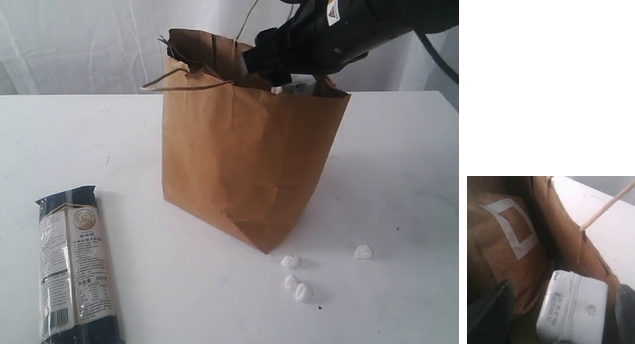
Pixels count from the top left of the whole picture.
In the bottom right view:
Your fingertips get to the brown-orange pouch located at x=491, y=244 if you move the hand 69 millimetres to the left, 6 millimetres up and 72 millimetres forward.
Your fingertips get to the small white carton located at x=573, y=310 if you move the hand 5 millimetres to the right, 20 millimetres down and 12 millimetres forward.
